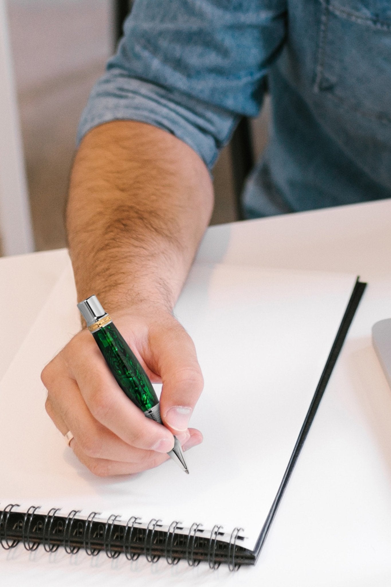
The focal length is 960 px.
> Can I get the width of the marbled green pen barrel at x=125, y=365?
[A] 1.7 centimeters [B] 3.5 centimeters
A
> Depth reading at the marbled green pen barrel at x=125, y=365?
[A] 56.3 centimeters [B] 257.0 centimeters [C] 120.3 centimeters [D] 549.3 centimeters
A
